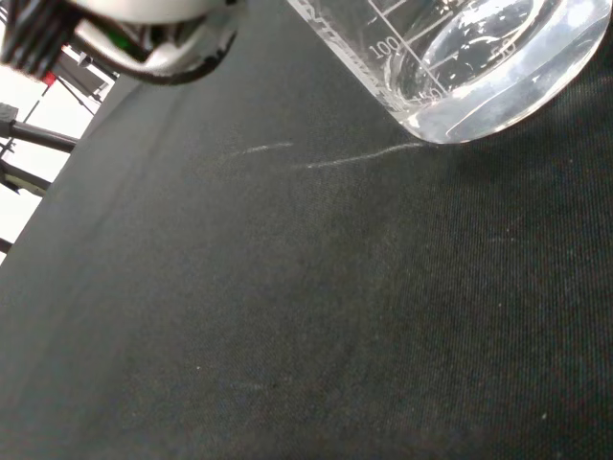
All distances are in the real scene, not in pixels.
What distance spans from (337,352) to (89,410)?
13.5 centimetres

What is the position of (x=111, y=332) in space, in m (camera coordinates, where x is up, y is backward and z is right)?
(-0.046, -0.266, -0.089)

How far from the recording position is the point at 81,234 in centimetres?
40.4

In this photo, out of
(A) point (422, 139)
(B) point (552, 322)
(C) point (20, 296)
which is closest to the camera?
(B) point (552, 322)

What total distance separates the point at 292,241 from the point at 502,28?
9.3 cm

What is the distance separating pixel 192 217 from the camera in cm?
27.6

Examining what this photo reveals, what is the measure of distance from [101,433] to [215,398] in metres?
0.067

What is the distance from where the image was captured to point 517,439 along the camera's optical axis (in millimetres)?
104

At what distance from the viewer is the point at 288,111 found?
0.868ft

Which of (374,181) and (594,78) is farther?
(374,181)

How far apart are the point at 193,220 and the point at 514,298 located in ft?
0.590

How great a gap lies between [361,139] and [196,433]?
0.358 feet

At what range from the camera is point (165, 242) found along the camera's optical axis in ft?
0.927

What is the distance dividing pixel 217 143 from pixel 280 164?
0.269 ft

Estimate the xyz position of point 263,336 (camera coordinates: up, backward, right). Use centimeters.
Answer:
(-3.2, -17.8, -1.4)

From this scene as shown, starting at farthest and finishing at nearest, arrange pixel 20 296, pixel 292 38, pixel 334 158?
1. pixel 20 296
2. pixel 292 38
3. pixel 334 158

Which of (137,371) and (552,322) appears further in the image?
(137,371)

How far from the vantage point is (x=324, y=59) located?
27.0 cm

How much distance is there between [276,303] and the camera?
0.183 metres

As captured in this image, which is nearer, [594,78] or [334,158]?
[594,78]

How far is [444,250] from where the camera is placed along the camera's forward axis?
0.143 metres

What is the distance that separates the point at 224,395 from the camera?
17.5cm

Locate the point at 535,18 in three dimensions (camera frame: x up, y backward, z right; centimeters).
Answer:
(5.0, -13.9, 5.4)
